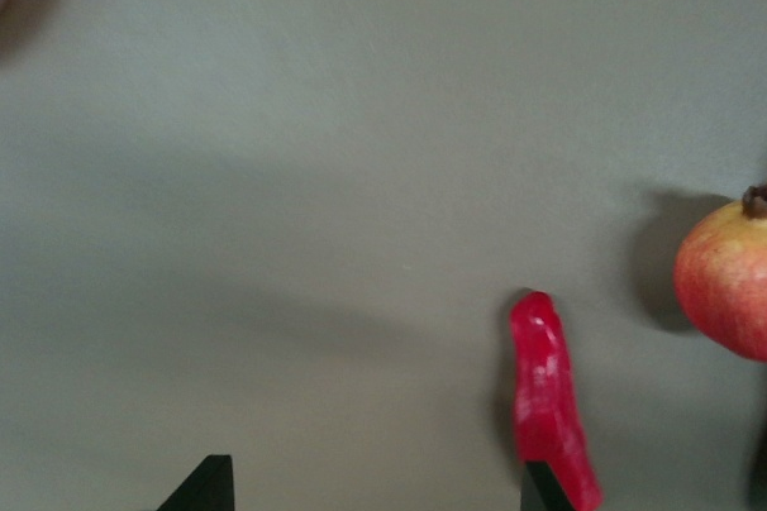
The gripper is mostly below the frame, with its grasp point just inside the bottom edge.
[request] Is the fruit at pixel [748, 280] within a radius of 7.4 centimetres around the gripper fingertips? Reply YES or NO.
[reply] NO
